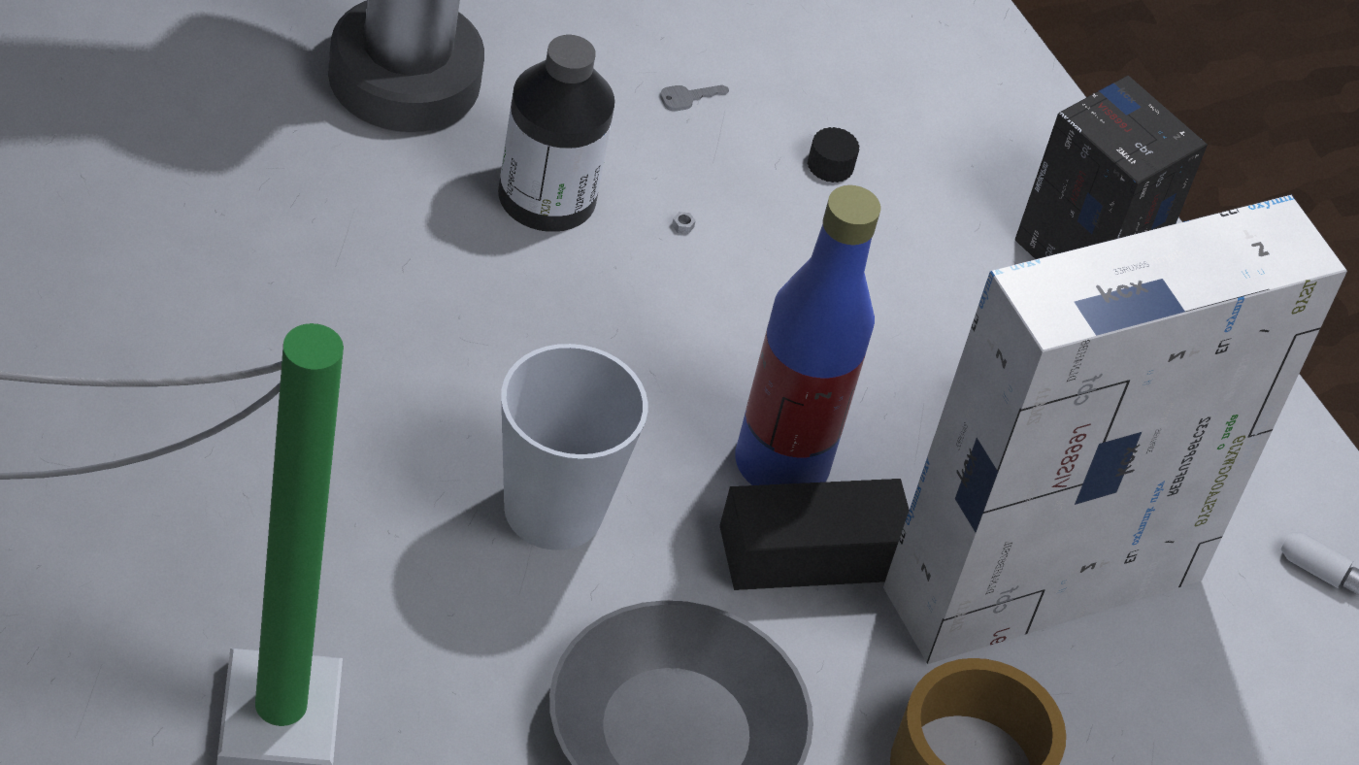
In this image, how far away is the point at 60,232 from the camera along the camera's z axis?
193.5 centimetres

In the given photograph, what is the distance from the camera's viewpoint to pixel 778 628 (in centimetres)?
182.1

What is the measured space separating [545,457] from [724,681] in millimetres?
168

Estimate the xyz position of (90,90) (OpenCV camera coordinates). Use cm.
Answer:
(-38.4, -19.0, 201.6)

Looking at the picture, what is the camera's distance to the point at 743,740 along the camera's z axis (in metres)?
1.76

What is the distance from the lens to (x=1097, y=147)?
194.7 cm

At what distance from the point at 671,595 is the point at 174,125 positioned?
1.550 ft

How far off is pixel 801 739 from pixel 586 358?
0.835 feet

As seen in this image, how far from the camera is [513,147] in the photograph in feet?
6.43

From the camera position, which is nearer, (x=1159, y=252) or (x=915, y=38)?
(x=1159, y=252)

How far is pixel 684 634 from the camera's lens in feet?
5.88

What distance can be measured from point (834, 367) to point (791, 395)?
3.6 centimetres

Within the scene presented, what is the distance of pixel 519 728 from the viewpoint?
1.75m

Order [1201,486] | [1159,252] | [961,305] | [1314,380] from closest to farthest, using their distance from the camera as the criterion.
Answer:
[1159,252], [1201,486], [961,305], [1314,380]

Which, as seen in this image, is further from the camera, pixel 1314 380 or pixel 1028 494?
pixel 1314 380

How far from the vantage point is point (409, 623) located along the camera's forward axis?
1.78m

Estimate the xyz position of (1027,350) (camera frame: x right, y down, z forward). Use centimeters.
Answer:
(18.2, -1.7, 161.8)
